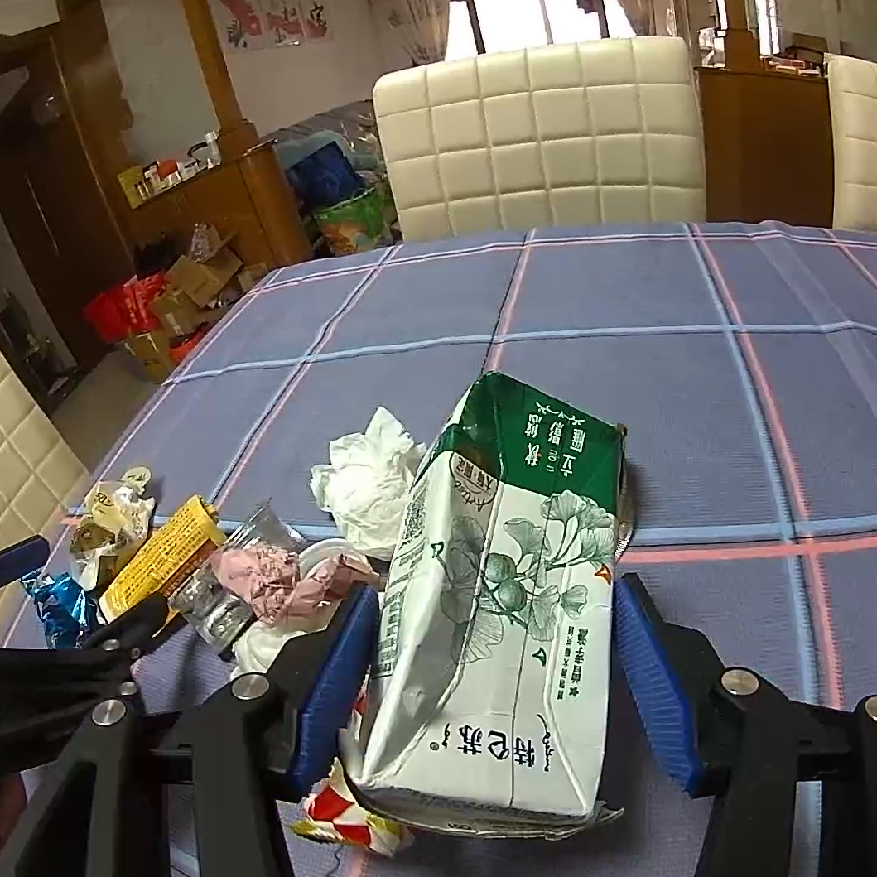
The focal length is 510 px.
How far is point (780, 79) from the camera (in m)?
1.156
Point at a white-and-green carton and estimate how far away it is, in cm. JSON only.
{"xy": [483, 729], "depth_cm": 8.5}
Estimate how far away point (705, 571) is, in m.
0.188
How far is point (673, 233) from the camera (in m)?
0.420
